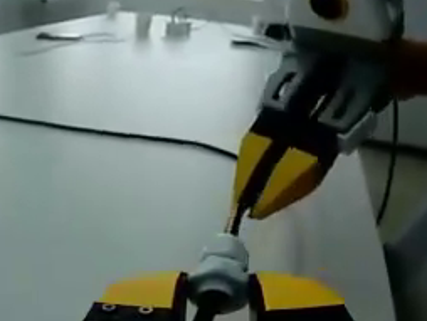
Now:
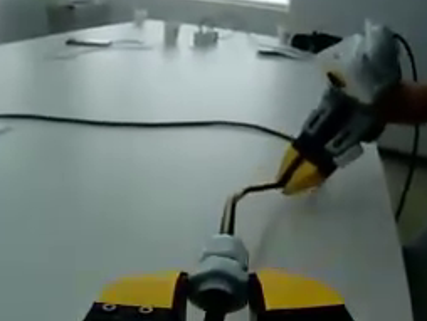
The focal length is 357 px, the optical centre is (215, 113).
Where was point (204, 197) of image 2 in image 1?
[183, 197]
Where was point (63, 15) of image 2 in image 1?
[35, 10]
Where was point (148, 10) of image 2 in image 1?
[121, 2]
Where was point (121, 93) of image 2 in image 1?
[92, 88]
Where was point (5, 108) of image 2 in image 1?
out of view
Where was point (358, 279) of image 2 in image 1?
[339, 279]
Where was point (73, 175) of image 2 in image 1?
[41, 176]
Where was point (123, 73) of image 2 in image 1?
[95, 67]
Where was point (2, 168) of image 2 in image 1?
out of view
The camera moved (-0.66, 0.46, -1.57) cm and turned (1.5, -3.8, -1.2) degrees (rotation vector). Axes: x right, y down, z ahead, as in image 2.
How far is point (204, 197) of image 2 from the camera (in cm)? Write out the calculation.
Same point in image 1: (183, 197)
Lens distortion: small
Without the rotation = (183, 197) rotated by (-1.5, 3.8, 1.2) degrees = (205, 206)
Parallax in y = 206 − 197 = 9 px, too small to triangulate
Depth ≈ 40.3 cm
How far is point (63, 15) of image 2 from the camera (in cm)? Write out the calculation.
Same point in image 1: (35, 10)
Lens distortion: too large to triangulate
Depth ≈ 255.1 cm
